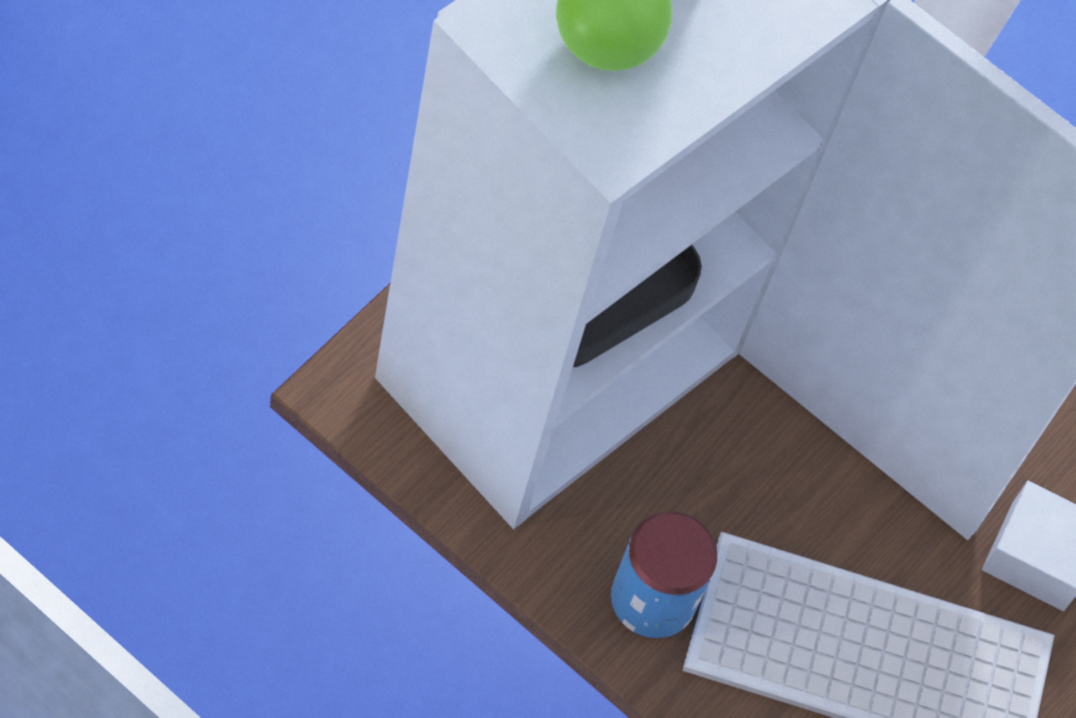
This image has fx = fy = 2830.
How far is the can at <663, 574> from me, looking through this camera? 7.6 ft
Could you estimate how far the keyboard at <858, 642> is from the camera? 7.9 ft
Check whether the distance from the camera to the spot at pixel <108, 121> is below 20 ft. yes
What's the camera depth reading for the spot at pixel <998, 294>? 7.2 ft
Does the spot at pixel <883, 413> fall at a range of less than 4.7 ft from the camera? no
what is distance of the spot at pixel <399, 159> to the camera 12.0 ft
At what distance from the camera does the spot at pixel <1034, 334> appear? 7.2 ft
